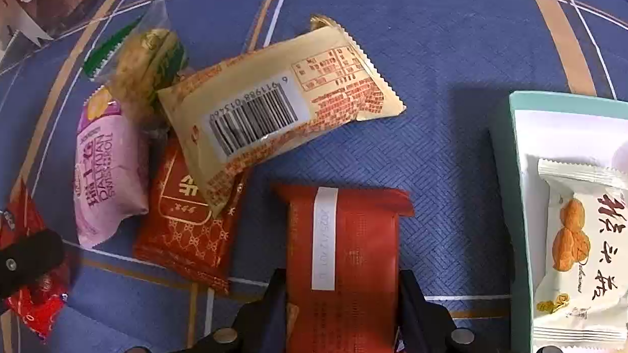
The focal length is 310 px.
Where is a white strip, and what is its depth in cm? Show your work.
Position in the image: (324, 239)
Endpoints: (322, 290), (325, 187)
Span in pixels = sqrt((325 - 322)^2 + (290 - 187)^2) = 103 px
Physical span: about 3.9 cm
Depth = focal length * physical span / span in pixels = 310 * 3.9 / 103 = 11.7 cm
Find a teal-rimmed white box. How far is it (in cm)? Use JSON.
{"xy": [503, 152], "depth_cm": 12.4}
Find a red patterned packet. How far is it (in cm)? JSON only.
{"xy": [188, 223], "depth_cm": 13.1}
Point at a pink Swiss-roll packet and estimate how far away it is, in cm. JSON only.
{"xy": [104, 178], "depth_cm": 11.9}
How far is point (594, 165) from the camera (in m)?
0.12
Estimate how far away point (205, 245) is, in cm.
12.7
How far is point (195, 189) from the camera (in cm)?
13.6
